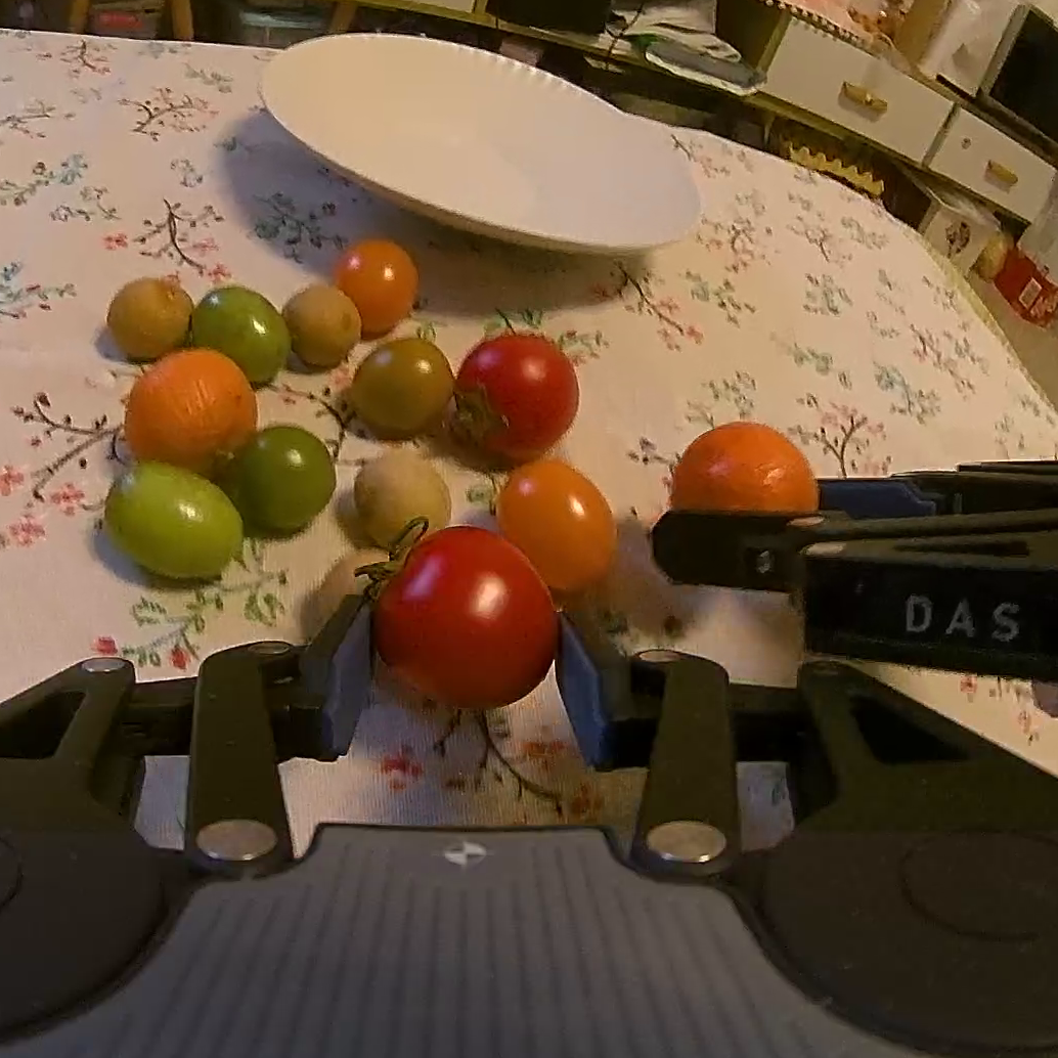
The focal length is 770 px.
1. For a two-finger grasp, how wide is the tomato at column 466, row 622, in mm? Tell me briefly.
The tomato at column 466, row 622: about 34 millimetres.
2. How much is the width of the tan round fruit at column 323, row 322, in mm? Tell me briefly.
Somewhere near 23 millimetres.
3. Q: distance between the tan round fruit at column 323, row 322 and the broad white plate at column 483, row 142, in mm? Tell me briefly.
About 193 millimetres, straight-line.
4. Looking at this photo, what's the depth of the broad white plate at column 483, row 142, in mm? Tell me briefly.
About 377 millimetres.
5. The tomato at column 466, row 622 or the tan round fruit at column 323, row 322, which one's closer? Tell me briefly.
Going with the tomato.
